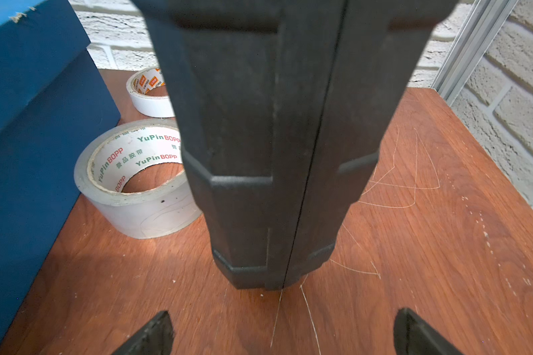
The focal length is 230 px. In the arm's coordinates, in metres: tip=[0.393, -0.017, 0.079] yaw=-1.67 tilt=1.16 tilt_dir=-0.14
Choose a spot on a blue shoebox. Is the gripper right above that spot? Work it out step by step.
Blue shoebox: pixel (46, 107)
Going straight down, the gripper lands at: (281, 349)
Gap right in the image ≈ -0.184 m
Gap up in the image ≈ 0.132 m
Image right, in the arm's axes = (cos(yaw), sin(yaw)) = (cos(-1.67), sin(-1.67)) = (-0.099, -0.995)
Image up, in the arm's axes = (-sin(yaw), cos(yaw)) = (0.995, -0.099)
Move = gap right · image right + gap up · image up = -0.184 · (-0.099, -0.995) + 0.132 · (0.995, -0.099) = (0.150, 0.170) m
Target = tip + move = (0.393, -0.017) + (0.150, 0.170) = (0.543, 0.153) m
Distance to move = √(0.150² + 0.170²) = 0.227 m
Lined up (within 0.02 m)? 0.227 ≥ 0.02, so no
